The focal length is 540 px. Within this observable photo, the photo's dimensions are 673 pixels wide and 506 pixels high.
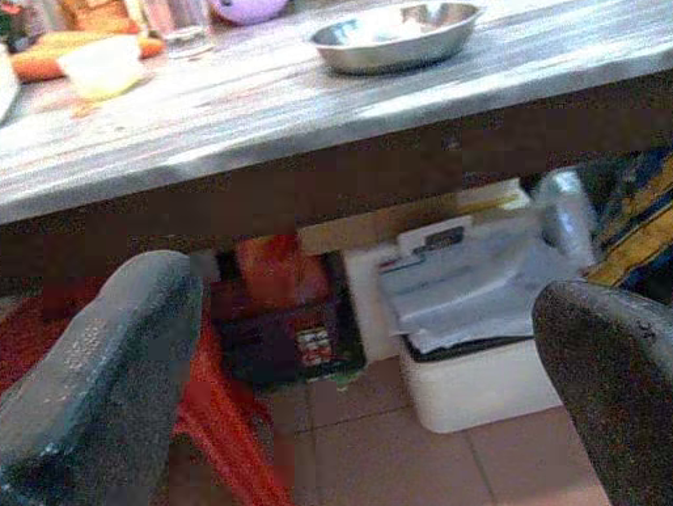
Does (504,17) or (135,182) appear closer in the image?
(135,182)

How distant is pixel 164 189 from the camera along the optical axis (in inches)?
14.86

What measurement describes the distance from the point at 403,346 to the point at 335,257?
0.243m

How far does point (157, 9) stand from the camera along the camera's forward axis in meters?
0.613

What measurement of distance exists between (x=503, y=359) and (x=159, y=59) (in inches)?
27.14

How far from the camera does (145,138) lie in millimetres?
423

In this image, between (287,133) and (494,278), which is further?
(494,278)

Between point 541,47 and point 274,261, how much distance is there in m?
0.670

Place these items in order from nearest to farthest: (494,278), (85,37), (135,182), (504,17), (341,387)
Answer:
(135,182) → (504,17) → (85,37) → (494,278) → (341,387)

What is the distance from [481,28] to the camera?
0.515m

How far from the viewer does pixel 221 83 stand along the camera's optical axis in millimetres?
524

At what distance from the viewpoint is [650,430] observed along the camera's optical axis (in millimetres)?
71

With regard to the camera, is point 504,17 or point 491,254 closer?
point 504,17

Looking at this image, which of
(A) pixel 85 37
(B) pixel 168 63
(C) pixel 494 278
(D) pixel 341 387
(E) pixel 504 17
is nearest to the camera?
(E) pixel 504 17

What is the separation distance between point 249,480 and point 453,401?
0.385m

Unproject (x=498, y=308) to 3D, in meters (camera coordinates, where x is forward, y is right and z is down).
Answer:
(0.866, 0.264, 0.091)

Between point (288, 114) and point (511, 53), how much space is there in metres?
0.189

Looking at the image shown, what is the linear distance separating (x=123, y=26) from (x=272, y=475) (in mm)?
705

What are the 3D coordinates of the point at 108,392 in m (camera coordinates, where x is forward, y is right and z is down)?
(0.063, -0.027, 0.016)

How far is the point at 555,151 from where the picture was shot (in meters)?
0.418

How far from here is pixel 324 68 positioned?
49.3 centimetres

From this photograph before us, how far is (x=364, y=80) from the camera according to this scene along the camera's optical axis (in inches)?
17.36

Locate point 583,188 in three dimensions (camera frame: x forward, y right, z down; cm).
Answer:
(104.9, 49.0, -12.9)
